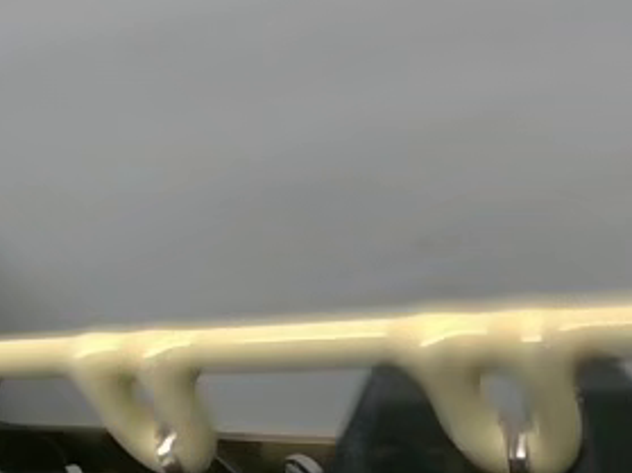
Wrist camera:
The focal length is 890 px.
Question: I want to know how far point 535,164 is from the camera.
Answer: 31.2 inches

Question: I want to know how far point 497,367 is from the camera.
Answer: 3.0 inches

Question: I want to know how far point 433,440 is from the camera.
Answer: 2.9 inches

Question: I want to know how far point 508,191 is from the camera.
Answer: 32.3 inches

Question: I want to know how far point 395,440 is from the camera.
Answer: 2.9 inches

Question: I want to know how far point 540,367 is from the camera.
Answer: 2.9 inches

